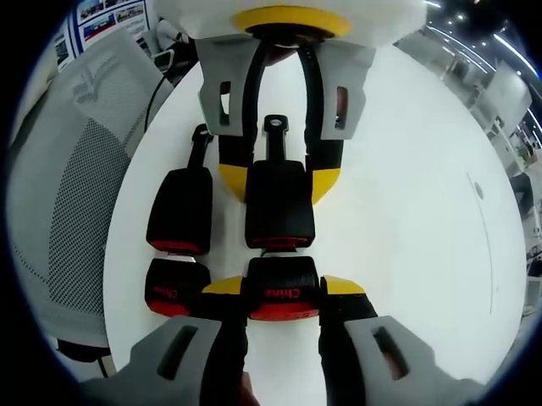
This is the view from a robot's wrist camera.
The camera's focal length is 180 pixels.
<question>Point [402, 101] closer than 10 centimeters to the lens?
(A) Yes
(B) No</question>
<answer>B</answer>
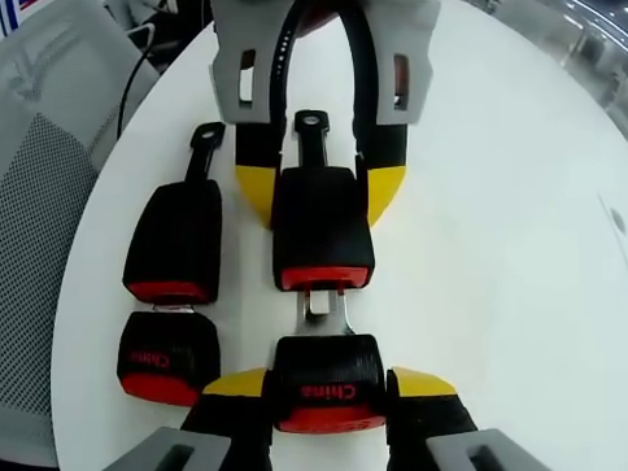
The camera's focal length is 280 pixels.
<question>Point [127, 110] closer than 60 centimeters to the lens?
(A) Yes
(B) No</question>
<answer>A</answer>
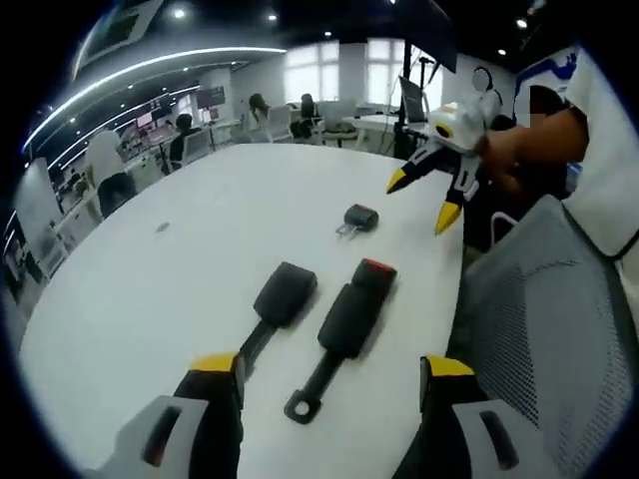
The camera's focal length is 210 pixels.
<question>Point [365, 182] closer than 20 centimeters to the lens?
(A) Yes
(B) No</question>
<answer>B</answer>
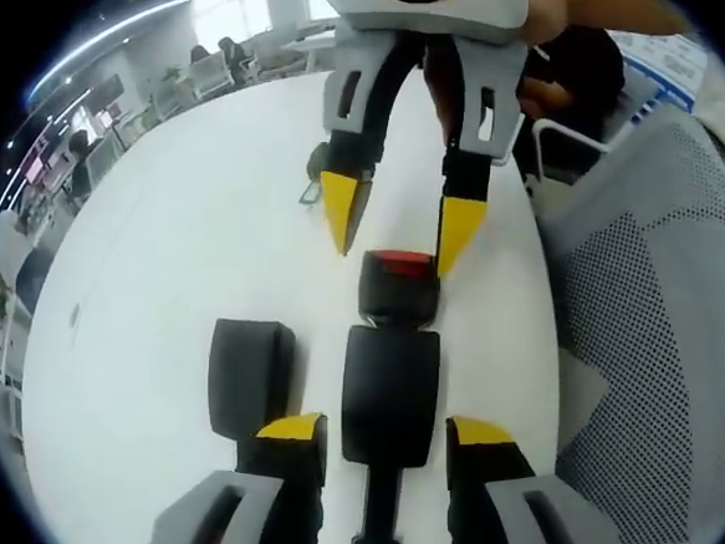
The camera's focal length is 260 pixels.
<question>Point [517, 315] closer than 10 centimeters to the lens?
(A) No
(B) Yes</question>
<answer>A</answer>
